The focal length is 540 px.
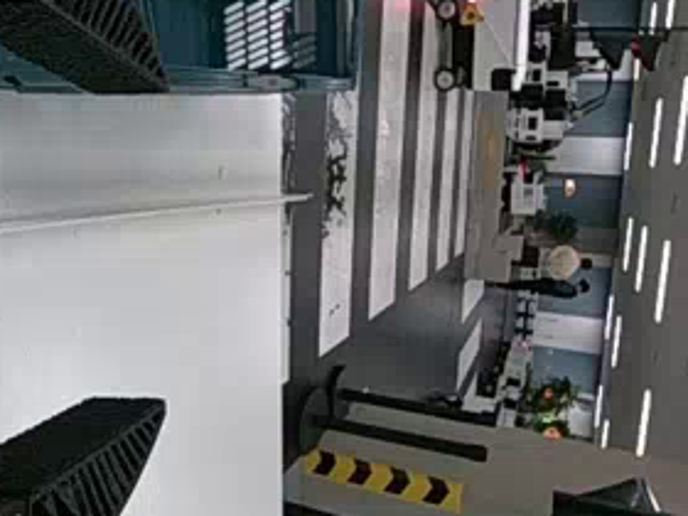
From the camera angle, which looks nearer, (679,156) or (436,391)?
(436,391)

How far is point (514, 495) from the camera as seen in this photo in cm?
245.9

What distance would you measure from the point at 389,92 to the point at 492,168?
4413 mm

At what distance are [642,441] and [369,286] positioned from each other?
6.80 metres

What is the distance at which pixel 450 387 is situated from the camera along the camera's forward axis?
675.3cm

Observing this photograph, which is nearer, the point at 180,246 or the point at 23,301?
the point at 23,301

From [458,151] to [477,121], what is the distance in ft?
3.52

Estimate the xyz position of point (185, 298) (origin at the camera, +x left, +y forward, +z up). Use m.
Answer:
(0.165, 0.566, -0.042)

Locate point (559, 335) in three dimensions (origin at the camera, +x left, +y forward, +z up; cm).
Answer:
(-594.8, 1450.3, -213.6)

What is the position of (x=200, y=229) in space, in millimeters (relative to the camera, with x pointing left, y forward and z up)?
(153, 577, 31)

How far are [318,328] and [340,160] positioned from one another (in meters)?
0.87

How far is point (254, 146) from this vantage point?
2.151ft

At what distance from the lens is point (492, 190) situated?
7524 mm

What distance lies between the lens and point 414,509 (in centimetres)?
252.8

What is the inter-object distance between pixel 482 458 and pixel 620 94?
13807mm

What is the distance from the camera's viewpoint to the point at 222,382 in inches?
25.20

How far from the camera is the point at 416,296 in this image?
4.55m

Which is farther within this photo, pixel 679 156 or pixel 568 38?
pixel 568 38

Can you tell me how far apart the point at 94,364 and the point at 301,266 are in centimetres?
203.1

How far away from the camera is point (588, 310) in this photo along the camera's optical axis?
1424.3cm

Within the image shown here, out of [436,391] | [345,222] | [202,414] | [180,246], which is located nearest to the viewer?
[180,246]

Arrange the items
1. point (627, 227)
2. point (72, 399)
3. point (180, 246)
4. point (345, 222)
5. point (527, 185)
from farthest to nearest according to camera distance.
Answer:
point (627, 227)
point (527, 185)
point (345, 222)
point (180, 246)
point (72, 399)

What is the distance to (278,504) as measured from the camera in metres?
0.81
